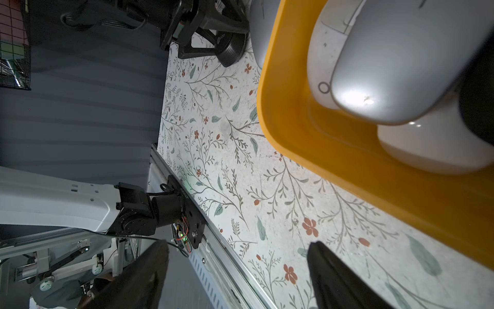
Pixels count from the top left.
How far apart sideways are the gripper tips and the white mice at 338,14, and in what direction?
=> 2.9 inches to the right, roughly.
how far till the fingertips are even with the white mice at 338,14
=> About 3.9 inches, forward only.
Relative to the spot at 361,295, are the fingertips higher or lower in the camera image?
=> In the camera image, the fingertips appear higher than the spot at 361,295.
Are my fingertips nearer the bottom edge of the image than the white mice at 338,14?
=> Yes.
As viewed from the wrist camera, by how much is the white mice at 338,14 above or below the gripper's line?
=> 4.6 inches up relative to the gripper axis.
